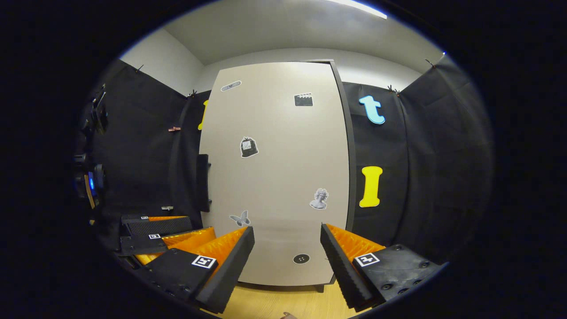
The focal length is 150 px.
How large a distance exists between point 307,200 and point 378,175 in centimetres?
71.6

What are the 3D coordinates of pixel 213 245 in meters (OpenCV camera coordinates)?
(-0.061, 0.080, 0.092)

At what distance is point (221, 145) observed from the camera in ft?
1.014

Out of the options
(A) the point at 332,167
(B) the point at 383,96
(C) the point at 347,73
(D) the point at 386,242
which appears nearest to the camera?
(A) the point at 332,167

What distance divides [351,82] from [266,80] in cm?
94.2

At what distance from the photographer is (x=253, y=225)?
277 mm

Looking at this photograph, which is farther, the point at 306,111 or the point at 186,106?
the point at 186,106

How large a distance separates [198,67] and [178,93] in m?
0.729

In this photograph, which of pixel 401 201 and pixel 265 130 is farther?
pixel 401 201

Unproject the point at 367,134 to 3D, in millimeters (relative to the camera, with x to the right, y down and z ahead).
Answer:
(522, -204, 775)

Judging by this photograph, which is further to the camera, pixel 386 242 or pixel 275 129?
pixel 386 242

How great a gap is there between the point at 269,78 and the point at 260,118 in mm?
143

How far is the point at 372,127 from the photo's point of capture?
773 mm

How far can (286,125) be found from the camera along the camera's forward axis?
0.947ft

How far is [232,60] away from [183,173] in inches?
60.44

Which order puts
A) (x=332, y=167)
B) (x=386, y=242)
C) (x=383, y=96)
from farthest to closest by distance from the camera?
(x=383, y=96)
(x=386, y=242)
(x=332, y=167)

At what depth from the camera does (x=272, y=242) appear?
0.267m

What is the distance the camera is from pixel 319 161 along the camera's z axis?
26.8 centimetres

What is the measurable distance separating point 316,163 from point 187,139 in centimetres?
103.4

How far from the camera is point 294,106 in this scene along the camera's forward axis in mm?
291

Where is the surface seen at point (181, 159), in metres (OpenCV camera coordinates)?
(-0.774, -0.028, 0.869)

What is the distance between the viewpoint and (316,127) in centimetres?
27.7

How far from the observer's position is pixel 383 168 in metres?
0.739
